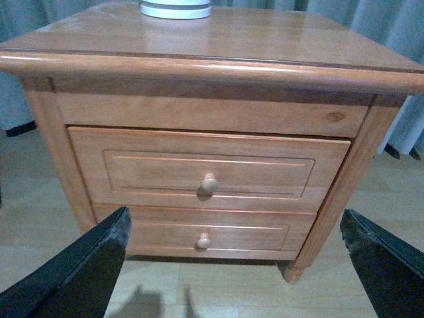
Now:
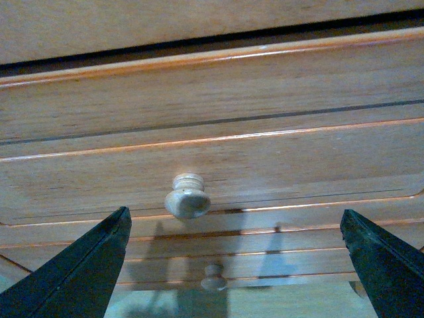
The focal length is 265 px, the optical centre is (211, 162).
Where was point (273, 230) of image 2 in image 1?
[239, 211]
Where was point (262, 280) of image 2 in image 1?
[229, 253]
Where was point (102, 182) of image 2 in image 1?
[176, 173]
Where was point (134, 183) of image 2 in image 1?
[188, 175]
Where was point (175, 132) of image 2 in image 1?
[211, 156]
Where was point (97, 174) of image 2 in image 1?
[176, 169]
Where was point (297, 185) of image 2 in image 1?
[251, 185]
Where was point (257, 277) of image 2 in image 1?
[226, 249]
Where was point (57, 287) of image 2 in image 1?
on the gripper
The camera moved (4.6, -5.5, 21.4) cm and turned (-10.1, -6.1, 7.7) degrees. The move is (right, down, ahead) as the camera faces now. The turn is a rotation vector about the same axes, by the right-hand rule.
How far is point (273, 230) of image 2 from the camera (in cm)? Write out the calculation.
In image 1: (239, 211)
Lens distortion: small
With the camera's turn undone = (239, 211) rotated by (10.1, 6.1, -7.7) degrees = (271, 158)
Shift in y = 158 - 230 = -72 px
Pixels from centre = 158 - 162 = -4 px
Depth = (focal length * move down - pixels from centre * move ahead) / shift = (265 * (-5.5) - (-4) * 21.4) / (-72) = (-1457.5 - (-85.6)) / (-72) = -1371.9 / (-72) = 19.1 cm
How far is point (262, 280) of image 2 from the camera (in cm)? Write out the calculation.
In image 1: (229, 253)
Lens distortion: small
With the camera's turn undone = (229, 253) rotated by (10.1, 6.1, -7.7) degrees = (265, 199)
Shift in y = 199 - 280 = -81 px
Pixels from centre = 199 - 162 = 37 px
Depth = (focal length * move down - pixels from centre * move ahead) / shift = (265 * (-5.5) - 37 * 21.4) / (-81) = (-1457.5 - 791.8) / (-81) = -2249.3 / (-81) = 27.8 cm
